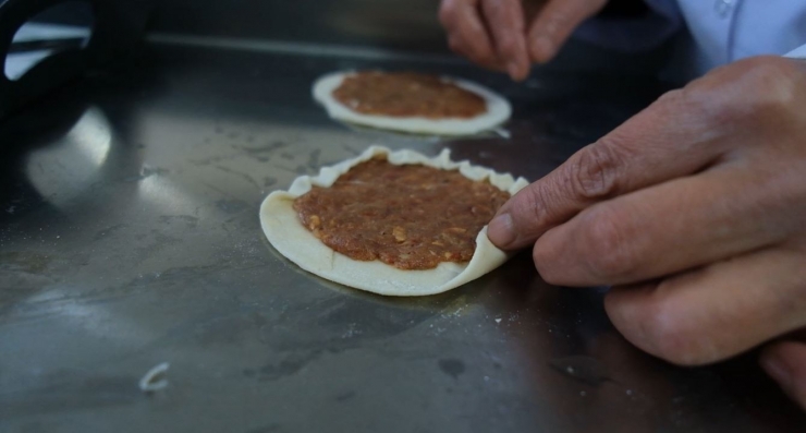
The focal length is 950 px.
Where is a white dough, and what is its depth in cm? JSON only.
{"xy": [378, 271], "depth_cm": 33.5}
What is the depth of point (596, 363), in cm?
30.1
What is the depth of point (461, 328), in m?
0.312
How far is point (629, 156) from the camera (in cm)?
28.9
